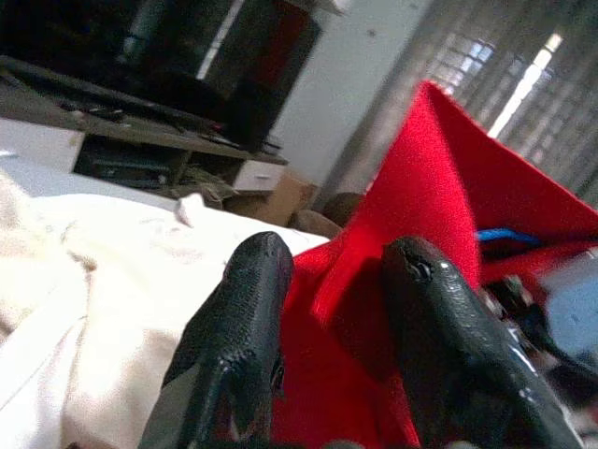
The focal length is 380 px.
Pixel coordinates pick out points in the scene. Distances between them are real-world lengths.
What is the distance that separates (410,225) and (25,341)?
25.0 centimetres

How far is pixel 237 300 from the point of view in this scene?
68 millimetres

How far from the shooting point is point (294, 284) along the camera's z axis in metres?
0.10

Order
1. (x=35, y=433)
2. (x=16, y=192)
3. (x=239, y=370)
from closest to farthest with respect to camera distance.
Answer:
(x=239, y=370), (x=35, y=433), (x=16, y=192)

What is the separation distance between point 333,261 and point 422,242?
2.4 cm

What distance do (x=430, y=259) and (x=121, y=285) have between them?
0.32 m

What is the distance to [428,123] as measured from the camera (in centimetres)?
10.9

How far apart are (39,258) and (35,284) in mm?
33

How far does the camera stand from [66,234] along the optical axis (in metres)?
0.38

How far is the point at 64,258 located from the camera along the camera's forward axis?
32.4 cm

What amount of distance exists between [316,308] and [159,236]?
0.43 meters

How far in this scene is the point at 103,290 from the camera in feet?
1.03

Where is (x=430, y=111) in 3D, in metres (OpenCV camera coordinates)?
(0.038, -0.034, 0.112)

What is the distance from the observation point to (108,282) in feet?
1.07

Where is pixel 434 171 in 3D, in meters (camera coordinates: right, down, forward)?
(0.037, -0.015, 0.108)

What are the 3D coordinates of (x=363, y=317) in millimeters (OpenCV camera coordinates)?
(15, 23, 95)

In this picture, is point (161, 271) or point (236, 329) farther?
point (161, 271)

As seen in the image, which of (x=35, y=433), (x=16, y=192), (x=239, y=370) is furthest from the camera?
(x=16, y=192)

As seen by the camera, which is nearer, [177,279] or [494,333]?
[494,333]

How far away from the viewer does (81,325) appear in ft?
0.88

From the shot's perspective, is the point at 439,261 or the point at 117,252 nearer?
the point at 439,261

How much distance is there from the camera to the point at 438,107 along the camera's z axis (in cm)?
11.7
